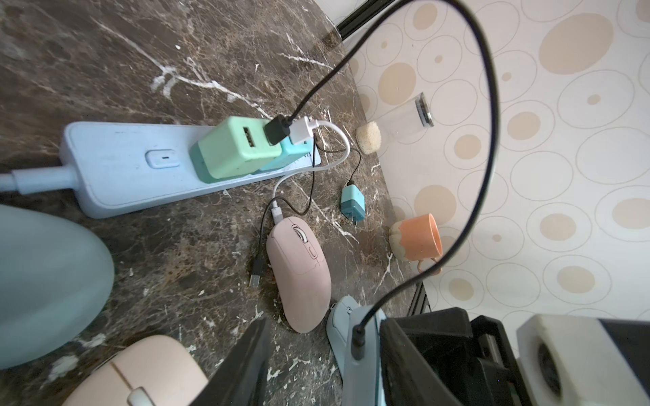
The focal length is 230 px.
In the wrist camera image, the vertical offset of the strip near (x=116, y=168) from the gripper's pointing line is 4.9 cm up.
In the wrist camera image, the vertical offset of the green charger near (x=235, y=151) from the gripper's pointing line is 5.3 cm up.
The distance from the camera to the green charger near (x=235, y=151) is 13.3 cm.
